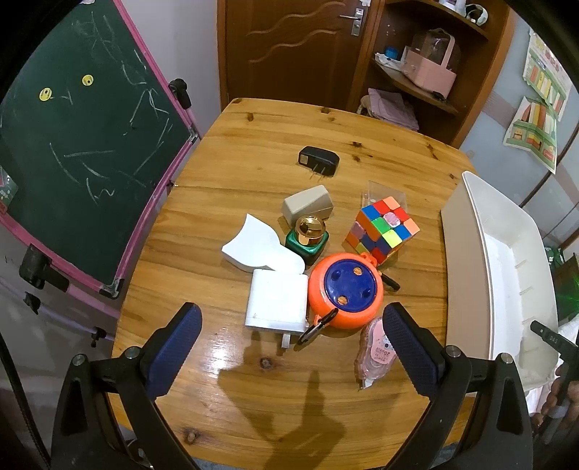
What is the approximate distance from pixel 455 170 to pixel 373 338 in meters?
0.473

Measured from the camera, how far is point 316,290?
0.203 m

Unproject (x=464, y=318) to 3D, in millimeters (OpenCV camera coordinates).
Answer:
(199, 88, 185)

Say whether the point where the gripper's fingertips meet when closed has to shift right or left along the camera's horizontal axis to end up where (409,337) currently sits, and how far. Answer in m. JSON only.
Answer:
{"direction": "right", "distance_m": 0.050}

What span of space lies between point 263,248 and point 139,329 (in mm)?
171

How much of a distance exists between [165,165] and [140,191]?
0.356ft

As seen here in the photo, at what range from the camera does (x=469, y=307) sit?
183mm

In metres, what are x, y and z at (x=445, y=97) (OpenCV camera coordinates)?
(0.685, -0.639, 0.644)

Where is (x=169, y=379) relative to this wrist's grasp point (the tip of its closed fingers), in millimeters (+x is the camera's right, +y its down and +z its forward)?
(-48, 20, -64)

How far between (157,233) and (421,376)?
300mm

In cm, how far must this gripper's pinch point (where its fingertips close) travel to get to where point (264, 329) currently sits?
7.4

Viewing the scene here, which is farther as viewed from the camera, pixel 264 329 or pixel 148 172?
pixel 148 172

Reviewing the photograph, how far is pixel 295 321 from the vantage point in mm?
188

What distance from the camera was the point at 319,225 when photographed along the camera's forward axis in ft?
0.743

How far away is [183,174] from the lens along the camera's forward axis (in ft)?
1.022

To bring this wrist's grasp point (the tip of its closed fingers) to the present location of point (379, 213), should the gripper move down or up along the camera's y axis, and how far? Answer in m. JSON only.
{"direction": "up", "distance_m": 0.066}

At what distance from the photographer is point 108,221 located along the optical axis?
0.328m

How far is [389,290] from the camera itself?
9.59 inches

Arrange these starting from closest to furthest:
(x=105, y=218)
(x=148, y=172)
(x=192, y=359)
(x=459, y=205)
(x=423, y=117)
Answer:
(x=192, y=359) < (x=459, y=205) < (x=105, y=218) < (x=148, y=172) < (x=423, y=117)

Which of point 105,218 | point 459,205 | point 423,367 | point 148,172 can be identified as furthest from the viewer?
point 148,172

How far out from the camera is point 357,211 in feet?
0.988

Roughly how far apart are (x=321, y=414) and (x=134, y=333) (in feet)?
0.707

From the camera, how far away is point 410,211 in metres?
0.314

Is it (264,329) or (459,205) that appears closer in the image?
(264,329)

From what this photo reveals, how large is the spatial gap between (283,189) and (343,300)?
17.9 centimetres

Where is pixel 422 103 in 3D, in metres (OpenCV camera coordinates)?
(0.722, -0.753, 0.881)
